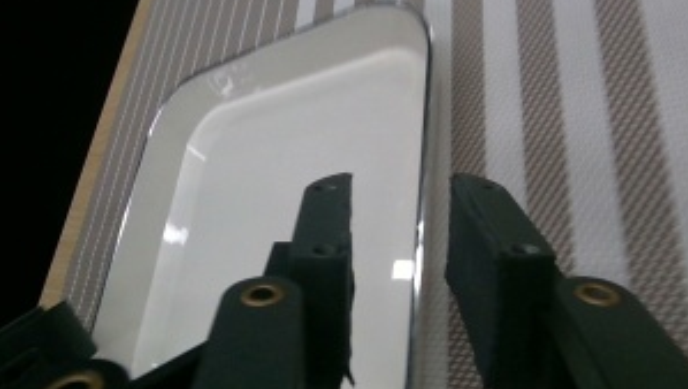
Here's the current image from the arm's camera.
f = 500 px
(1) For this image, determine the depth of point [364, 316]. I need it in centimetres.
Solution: 15.3 centimetres
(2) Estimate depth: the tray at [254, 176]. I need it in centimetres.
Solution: 20.9 centimetres
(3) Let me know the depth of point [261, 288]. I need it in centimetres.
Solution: 7.2 centimetres
